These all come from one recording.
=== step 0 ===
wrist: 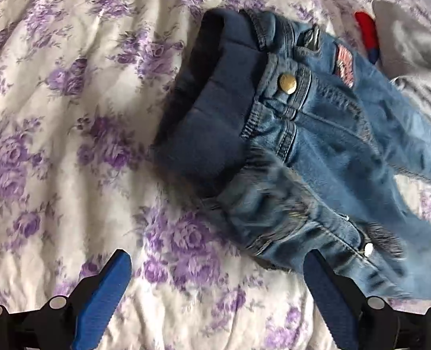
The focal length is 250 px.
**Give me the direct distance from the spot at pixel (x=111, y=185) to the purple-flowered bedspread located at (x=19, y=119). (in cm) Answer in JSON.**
{"result_cm": 10.1}

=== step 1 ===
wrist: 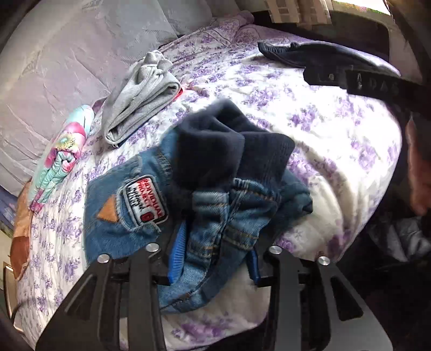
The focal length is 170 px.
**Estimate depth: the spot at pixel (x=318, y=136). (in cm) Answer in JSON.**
{"result_cm": 17.0}

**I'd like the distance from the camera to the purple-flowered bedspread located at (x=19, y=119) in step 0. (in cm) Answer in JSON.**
{"result_cm": 14.3}

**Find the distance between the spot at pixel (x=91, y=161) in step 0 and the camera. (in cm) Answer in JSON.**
{"result_cm": 15.2}

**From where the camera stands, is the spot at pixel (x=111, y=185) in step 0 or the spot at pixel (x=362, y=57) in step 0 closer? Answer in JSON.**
{"result": "spot at pixel (x=111, y=185) in step 0"}

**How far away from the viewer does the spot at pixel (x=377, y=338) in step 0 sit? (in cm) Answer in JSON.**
{"result_cm": 4.8}

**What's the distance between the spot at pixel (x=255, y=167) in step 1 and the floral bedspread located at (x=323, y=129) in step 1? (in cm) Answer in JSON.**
{"result_cm": 15.2}

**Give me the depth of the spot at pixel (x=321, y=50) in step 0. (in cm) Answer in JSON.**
{"result_cm": 22.8}

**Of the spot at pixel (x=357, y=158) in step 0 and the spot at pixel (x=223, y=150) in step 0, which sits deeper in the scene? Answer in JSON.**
{"result": "spot at pixel (x=357, y=158) in step 0"}

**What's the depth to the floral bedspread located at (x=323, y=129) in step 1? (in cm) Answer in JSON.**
{"result_cm": 17.2}

